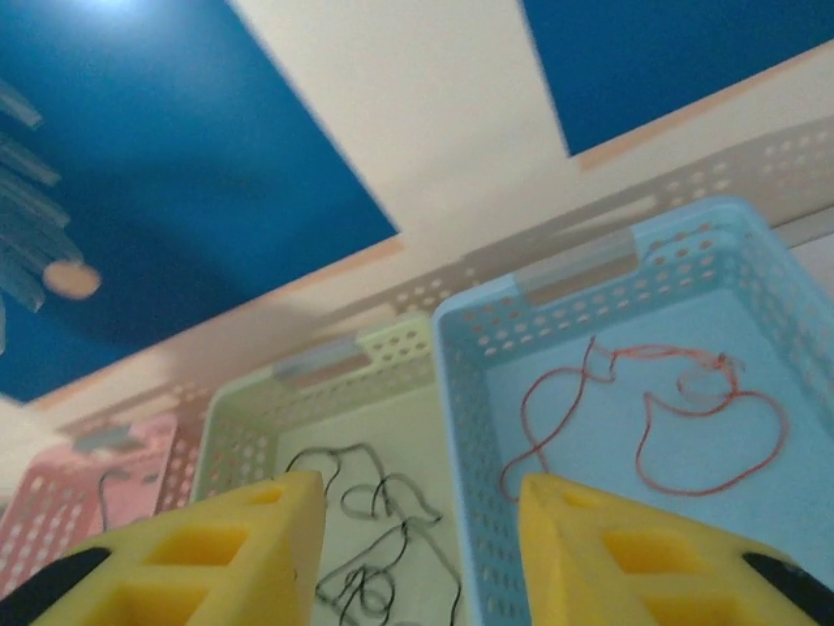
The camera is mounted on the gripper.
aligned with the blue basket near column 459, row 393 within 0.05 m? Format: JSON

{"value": false}

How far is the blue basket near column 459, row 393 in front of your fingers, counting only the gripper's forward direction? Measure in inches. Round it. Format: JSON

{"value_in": 8}

